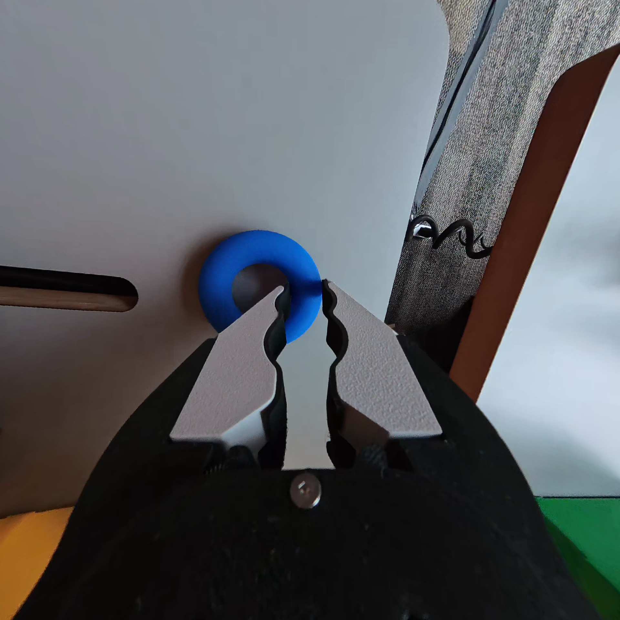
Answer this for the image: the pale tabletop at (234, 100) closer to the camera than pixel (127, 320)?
yes

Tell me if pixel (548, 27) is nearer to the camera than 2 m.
yes

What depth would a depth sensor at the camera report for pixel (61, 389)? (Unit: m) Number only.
0.151

